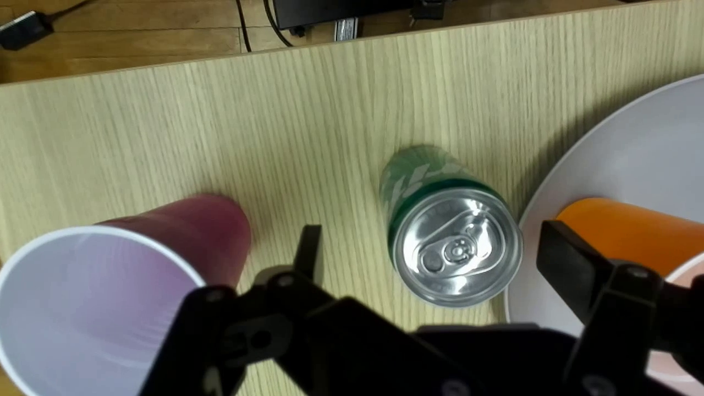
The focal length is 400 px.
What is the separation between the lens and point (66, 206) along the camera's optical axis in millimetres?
272

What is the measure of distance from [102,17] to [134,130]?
0.919 metres

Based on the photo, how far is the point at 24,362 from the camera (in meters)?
0.167

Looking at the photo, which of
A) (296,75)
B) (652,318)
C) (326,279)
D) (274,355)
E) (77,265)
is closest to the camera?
(652,318)

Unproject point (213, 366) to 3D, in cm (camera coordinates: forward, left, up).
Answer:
(8.7, 3.0, -3.6)

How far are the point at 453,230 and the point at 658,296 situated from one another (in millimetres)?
70

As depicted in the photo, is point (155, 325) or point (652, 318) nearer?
point (652, 318)

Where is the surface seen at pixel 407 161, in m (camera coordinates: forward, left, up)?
(0.230, -0.030, 0.021)

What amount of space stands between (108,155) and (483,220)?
0.238 meters

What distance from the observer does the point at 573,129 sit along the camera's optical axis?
0.856 ft

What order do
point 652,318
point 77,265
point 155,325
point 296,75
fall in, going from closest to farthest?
1. point 652,318
2. point 77,265
3. point 155,325
4. point 296,75

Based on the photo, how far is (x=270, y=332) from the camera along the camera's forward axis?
0.116m

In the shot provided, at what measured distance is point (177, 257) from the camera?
0.504 feet

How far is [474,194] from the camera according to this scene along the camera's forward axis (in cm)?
16.1

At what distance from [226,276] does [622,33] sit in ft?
0.878

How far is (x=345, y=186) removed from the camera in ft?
0.887

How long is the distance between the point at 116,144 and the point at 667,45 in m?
0.352

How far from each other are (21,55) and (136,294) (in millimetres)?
1099

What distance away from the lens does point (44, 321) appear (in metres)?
0.176

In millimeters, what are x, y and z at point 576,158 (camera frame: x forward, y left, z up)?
(264, -145, 26)

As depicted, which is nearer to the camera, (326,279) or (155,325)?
(155,325)

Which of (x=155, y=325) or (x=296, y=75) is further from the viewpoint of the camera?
(x=296, y=75)

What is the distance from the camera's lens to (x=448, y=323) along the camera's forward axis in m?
0.295
